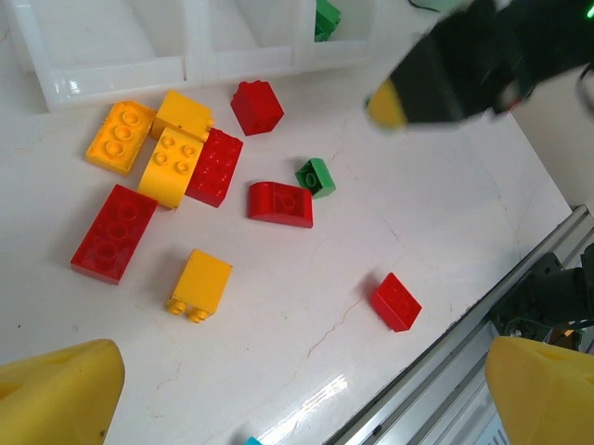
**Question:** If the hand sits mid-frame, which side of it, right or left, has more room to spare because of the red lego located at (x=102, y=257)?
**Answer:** Right

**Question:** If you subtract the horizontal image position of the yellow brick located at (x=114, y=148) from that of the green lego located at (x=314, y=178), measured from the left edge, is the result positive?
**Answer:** Yes

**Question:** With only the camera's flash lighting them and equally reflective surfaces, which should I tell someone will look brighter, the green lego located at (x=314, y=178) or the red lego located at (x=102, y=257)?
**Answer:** The red lego

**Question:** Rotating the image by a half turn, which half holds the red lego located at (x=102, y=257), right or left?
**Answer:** Right

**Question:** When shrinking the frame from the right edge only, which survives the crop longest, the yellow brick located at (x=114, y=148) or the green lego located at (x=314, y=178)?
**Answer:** The yellow brick

